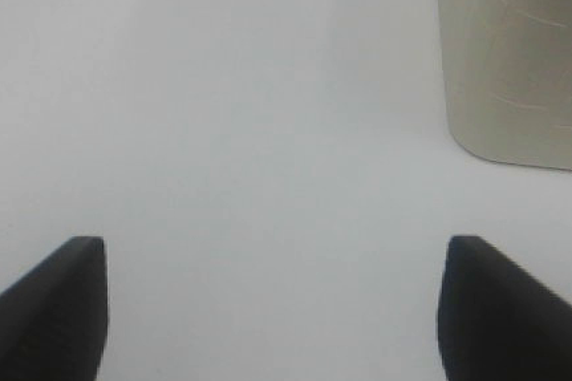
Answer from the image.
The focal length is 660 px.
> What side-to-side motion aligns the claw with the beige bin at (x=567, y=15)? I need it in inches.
About 6.1 inches to the right, I think.
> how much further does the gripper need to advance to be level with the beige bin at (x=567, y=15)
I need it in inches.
9.0 inches from the fingertips.
